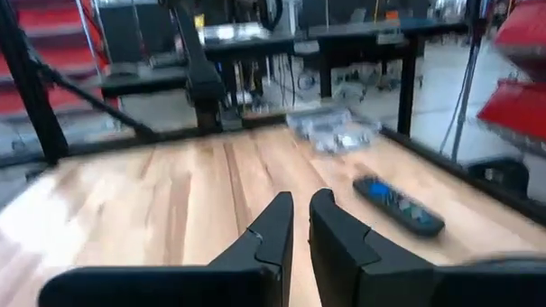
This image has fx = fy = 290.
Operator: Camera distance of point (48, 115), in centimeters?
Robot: It's about 65.7 centimeters away.
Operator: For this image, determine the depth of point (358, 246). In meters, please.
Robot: Estimated at 0.064 meters.
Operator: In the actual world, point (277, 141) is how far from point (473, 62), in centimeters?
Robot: Around 120.9 centimeters.
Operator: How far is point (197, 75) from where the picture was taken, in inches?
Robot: Around 28.1 inches.
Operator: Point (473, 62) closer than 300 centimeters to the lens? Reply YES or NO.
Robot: YES
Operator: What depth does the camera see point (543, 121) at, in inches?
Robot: Close to 48.2 inches.
